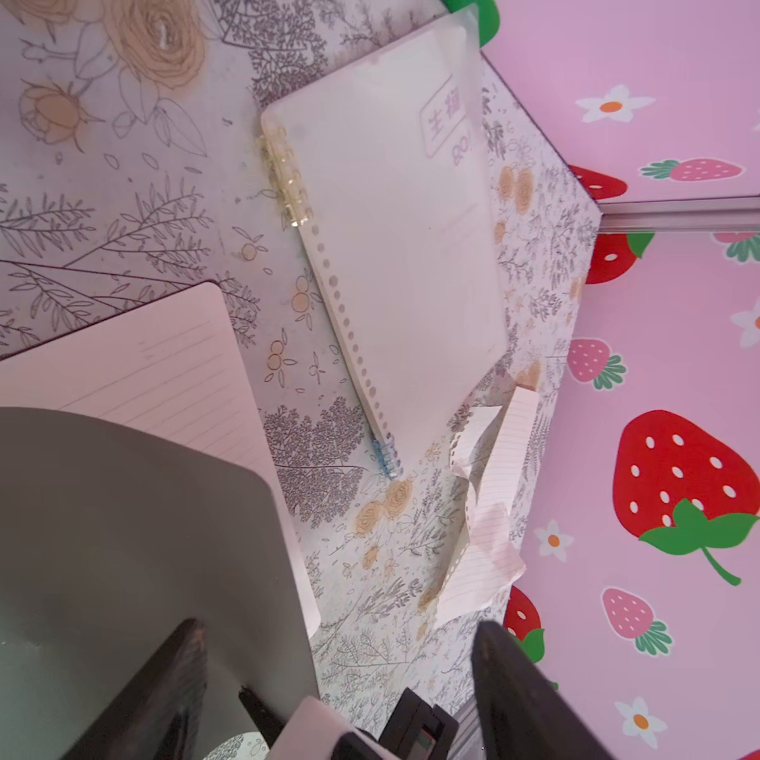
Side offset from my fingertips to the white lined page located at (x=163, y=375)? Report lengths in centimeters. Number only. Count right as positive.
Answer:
-9
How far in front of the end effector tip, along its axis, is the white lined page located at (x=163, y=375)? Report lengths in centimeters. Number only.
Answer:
12
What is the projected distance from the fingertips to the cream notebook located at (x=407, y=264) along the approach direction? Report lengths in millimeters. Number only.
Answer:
233
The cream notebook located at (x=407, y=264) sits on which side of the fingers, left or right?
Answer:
right
